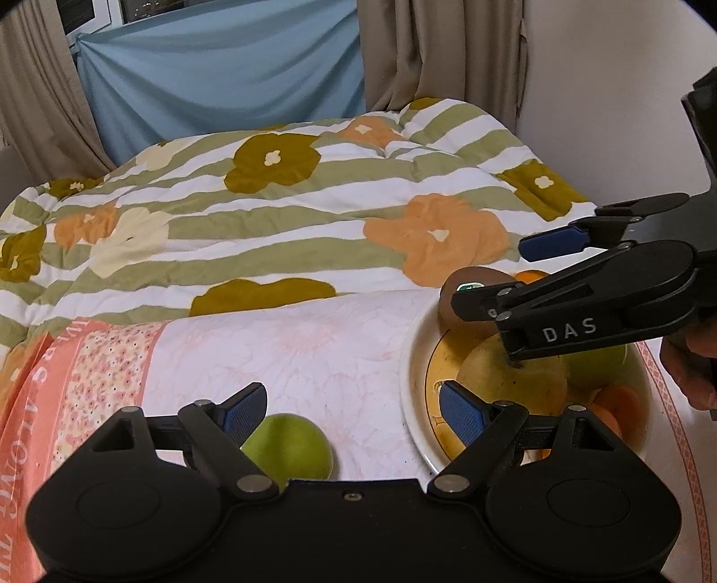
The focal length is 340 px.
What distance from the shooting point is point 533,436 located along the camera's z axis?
8.7 centimetres

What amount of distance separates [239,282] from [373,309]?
14.35 inches

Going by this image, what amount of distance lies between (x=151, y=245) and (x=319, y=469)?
677 mm

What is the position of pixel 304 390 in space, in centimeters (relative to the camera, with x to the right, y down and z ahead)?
(-3.6, 5.7, 23.7)

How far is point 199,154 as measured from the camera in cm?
85.0

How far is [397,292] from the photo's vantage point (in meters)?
0.323

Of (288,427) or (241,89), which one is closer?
(288,427)

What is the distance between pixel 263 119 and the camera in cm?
117.2

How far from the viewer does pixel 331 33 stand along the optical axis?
0.949 m

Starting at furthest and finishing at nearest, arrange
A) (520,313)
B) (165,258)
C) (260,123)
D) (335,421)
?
(260,123)
(165,258)
(335,421)
(520,313)

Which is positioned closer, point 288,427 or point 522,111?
point 288,427

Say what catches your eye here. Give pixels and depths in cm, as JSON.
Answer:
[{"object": "green lime", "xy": [291, 449], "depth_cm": 16.5}, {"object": "pale pink floral cloth", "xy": [314, 340], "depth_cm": 26.4}, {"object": "cream bowl", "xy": [414, 358], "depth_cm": 21.8}, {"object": "large yellow-green apple", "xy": [511, 382], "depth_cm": 16.1}]

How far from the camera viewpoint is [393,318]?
27.6cm

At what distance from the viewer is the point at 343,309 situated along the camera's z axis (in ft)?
0.961

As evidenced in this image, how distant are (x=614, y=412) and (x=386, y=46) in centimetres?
116.8

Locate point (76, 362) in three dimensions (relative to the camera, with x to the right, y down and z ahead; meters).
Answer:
(-0.285, 0.052, 0.255)

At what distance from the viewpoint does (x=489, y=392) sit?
0.167m

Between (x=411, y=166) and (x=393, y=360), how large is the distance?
2.009ft
